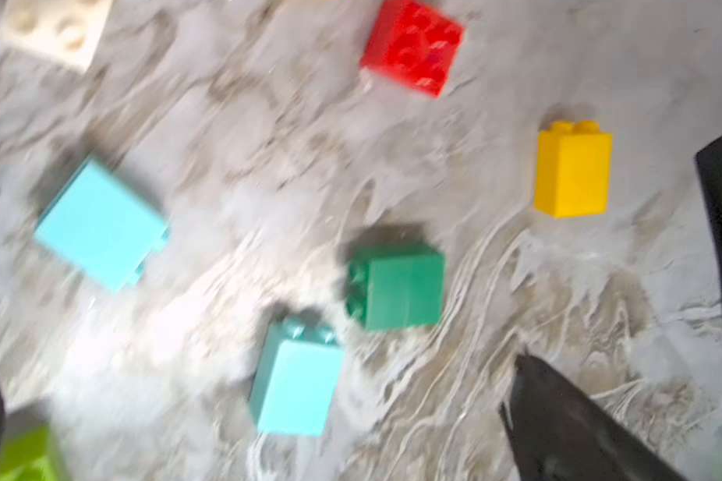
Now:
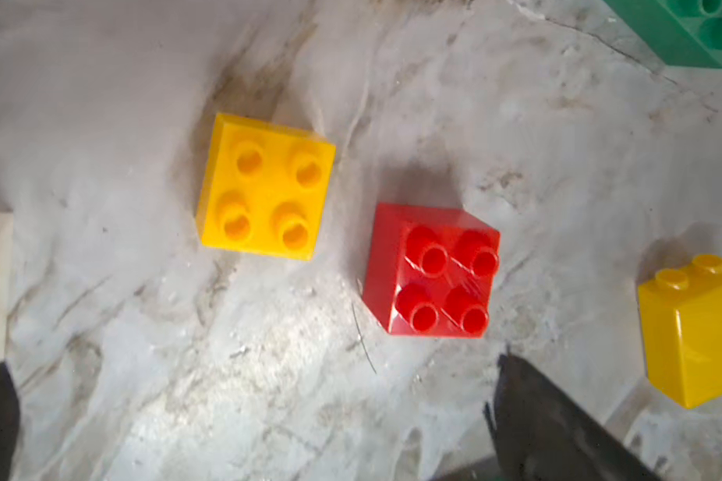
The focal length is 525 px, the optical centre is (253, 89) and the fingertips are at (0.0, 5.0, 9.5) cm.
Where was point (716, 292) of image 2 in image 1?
[589, 136]
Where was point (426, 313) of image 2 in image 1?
[408, 62]
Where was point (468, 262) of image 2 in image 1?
[439, 45]
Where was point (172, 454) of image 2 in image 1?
[203, 132]
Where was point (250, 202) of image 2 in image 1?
out of view
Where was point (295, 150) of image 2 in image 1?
out of view
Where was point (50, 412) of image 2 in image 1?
[129, 62]
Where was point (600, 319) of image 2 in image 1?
[510, 146]
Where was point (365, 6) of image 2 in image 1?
out of view
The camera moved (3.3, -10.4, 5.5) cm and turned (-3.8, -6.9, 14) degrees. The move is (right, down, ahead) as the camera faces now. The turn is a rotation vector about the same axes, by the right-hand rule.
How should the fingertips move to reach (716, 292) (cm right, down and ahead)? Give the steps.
In image 1: (589, 136)
Lens distortion: small
Corrected for the turn = (589, 136) rotated by (3.8, 6.9, -14) degrees = (683, 6)
Parallax in y = 6 - 292 = -286 px
Pixels from centre = 6 - 89 = -83 px
Depth = (focal length * move down - pixels from centre * move ahead) / parallax = (525 * (-10.4) - (-83) * 5.5) / (-286) = (-5460 - (-456.5)) / (-286) = -5003.5 / (-286) = 17.5 cm
Right of the camera ≈ 15.5 cm
Down from the camera ≈ 6.3 cm
From the fingertips = (right, down, depth) - fingertips = (15.5, 6.3, 17.5) - (0.0, 5.0, 9.5) = (15.5, 1.3, 8.0) cm
Between the fingers? no
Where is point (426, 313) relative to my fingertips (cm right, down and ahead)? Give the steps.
In image 1: (408, 62)
Lens distortion: small
Corrected for the turn = (408, 62) rotated by (3.8, 6.9, -14) degrees = (464, -21)
Parallax in y = -21 - 313 = -334 px
Pixels from centre = -21 - 89 = -110 px
Depth = (focal length * move down - pixels from centre * move ahead) / parallax = (525 * (-10.4) - (-110) * 5.5) / (-334) = (-5460 - (-605)) / (-334) = -4855 / (-334) = 14.5 cm
Right of the camera ≈ 4.8 cm
Down from the camera ≈ 5.8 cm
From the fingertips = (right, down, depth) - fingertips = (4.8, 5.8, 14.5) - (0.0, 5.0, 9.5) = (4.8, 0.8, 5.0) cm
Between the fingers? no
